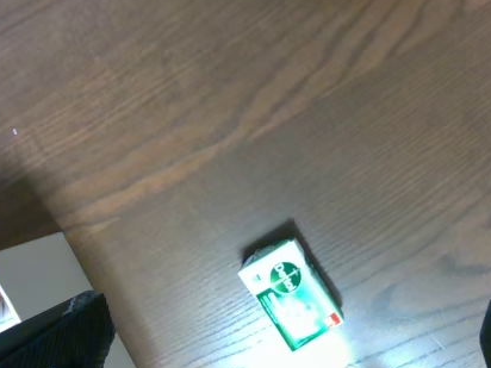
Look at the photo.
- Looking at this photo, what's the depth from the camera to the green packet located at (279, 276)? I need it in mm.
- Close to 328 mm.
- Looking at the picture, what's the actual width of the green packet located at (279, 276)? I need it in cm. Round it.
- I'd put it at 5 cm.
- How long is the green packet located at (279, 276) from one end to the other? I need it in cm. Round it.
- Approximately 9 cm.
